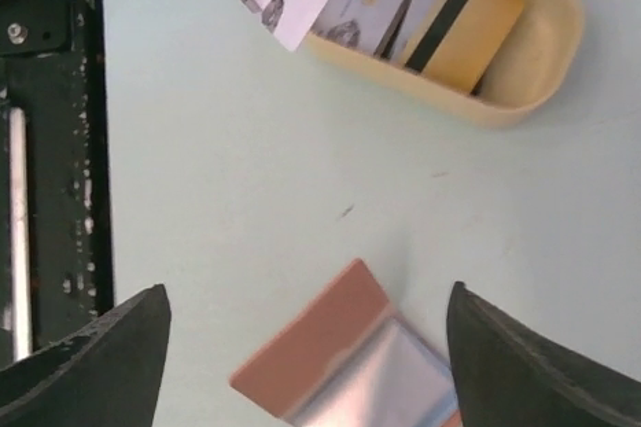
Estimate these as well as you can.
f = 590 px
Laterally, the white credit card at pixel [357, 19] lies away from the gripper tips by 3.3 cm to the right.
Lining my fingers up with the card holder at pixel [527, 69] takes a sideways move of 15.5 cm to the right.
The axial distance from the jaws to the white credit card at pixel [357, 19] is 29.0 cm.
The forward distance from the fingertips along the approach axis to the card holder at pixel [527, 69] is 27.3 cm.
